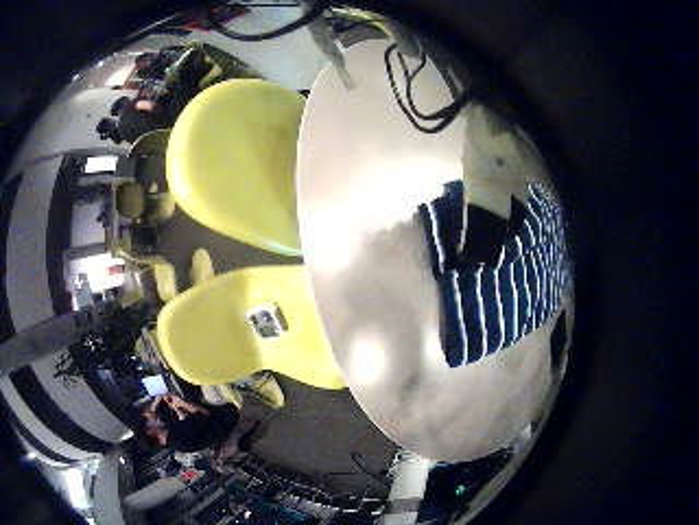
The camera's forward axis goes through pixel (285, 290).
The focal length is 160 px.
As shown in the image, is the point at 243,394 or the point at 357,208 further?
the point at 243,394

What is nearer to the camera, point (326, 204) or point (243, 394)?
point (326, 204)

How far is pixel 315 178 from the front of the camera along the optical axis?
6.71 inches

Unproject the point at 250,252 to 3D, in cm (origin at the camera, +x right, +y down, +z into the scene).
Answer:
(-27.6, -30.7, 127.2)

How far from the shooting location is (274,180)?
1.056 feet

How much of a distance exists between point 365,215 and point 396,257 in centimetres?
5.4

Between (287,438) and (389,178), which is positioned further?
(287,438)

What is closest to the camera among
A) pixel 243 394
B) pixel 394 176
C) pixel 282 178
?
pixel 394 176

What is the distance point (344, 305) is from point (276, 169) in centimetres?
33.6

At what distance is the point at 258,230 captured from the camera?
12.34 inches

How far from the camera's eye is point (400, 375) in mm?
165

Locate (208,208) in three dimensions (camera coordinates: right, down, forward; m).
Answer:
(-0.133, -0.144, 0.252)

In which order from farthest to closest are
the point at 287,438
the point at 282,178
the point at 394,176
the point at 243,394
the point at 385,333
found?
the point at 287,438
the point at 243,394
the point at 282,178
the point at 385,333
the point at 394,176

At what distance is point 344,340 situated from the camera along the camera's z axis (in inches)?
7.83

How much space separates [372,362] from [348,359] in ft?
0.105

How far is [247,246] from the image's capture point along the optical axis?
1271 millimetres

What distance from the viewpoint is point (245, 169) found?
0.277 meters

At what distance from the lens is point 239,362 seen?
679mm

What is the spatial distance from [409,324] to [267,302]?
0.561 metres

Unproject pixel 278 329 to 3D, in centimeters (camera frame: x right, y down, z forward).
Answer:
(-2.5, 15.3, 64.3)

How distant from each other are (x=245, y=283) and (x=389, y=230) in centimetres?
57.9

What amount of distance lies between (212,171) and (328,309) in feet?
1.008

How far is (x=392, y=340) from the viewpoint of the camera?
0.166 meters
